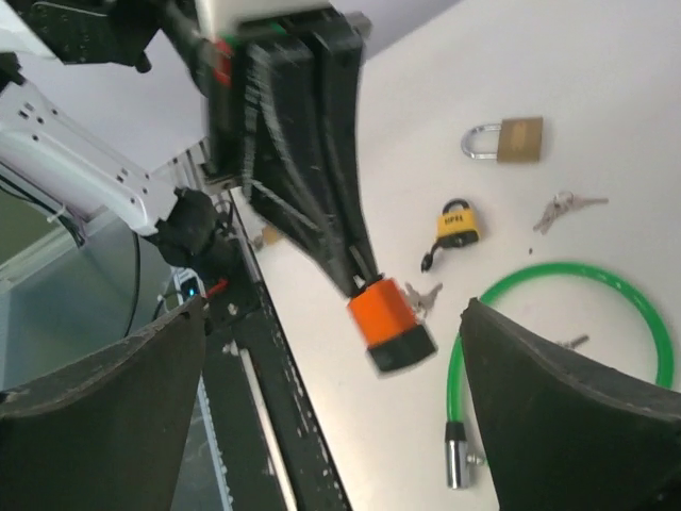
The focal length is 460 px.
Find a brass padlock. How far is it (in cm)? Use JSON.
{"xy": [519, 130], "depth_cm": 58.1}
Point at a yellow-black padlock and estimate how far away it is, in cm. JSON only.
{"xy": [457, 224], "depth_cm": 53.4}
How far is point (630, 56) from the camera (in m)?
0.595
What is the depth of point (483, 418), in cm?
12.5
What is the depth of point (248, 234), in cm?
69.3
